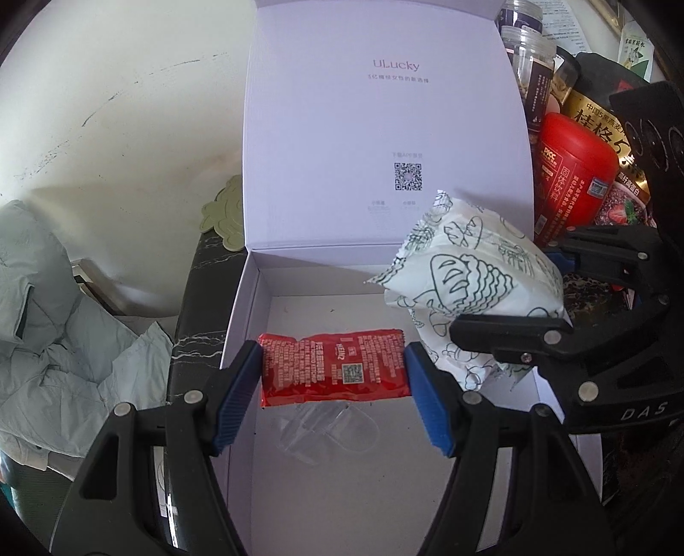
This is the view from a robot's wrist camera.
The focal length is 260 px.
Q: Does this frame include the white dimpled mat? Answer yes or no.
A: no
Q: For this image, determine the depth of pixel [328, 163]. Use meters.
A: 0.162
Q: Locate a white box and estimate the distance from the camera (meters).
A: [266, 478], 0.126 metres
Q: how far away is the red ketchup packet from the camera in this shot
Use meters.
A: 0.109
